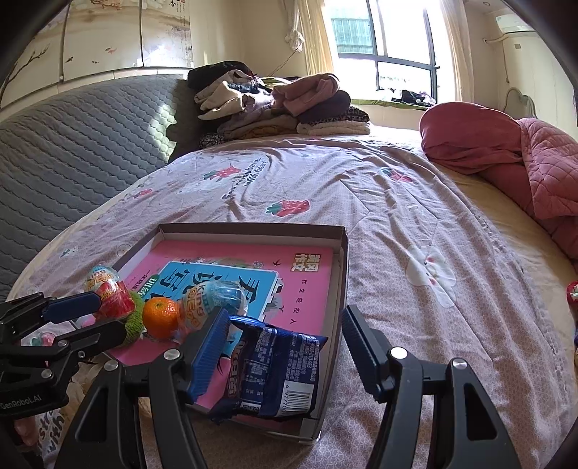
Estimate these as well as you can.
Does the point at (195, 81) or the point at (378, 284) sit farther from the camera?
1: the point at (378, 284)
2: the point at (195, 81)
2

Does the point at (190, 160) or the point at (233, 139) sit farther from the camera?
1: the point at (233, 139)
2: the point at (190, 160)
1

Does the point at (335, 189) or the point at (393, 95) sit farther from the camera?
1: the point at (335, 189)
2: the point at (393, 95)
2

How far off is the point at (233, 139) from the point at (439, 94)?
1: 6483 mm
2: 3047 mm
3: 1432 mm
2

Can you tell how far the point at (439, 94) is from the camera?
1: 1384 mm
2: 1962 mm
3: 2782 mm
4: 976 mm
2

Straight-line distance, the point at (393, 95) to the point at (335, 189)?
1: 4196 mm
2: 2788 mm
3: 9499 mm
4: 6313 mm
2

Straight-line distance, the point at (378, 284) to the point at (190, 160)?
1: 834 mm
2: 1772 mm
1

